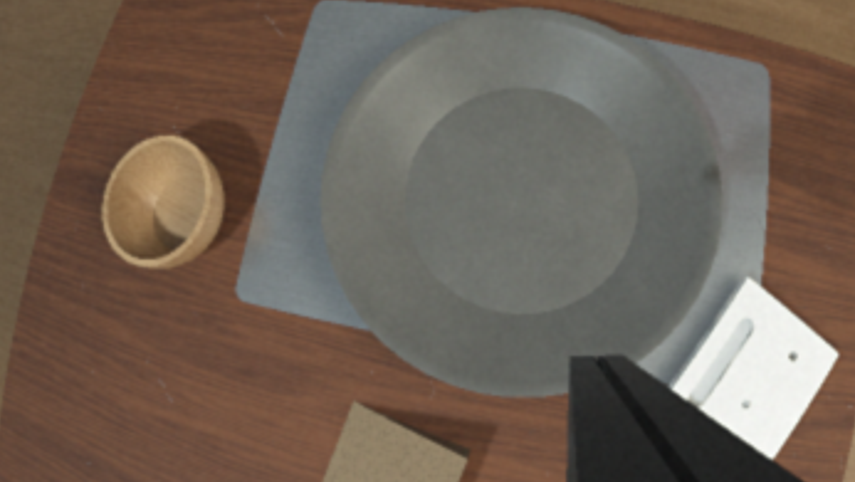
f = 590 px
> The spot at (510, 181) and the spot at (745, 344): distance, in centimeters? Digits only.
20.3
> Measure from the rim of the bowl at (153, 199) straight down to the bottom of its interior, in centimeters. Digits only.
4.4
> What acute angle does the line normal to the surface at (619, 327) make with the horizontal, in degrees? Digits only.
63
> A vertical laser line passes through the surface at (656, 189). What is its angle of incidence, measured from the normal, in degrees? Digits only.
26
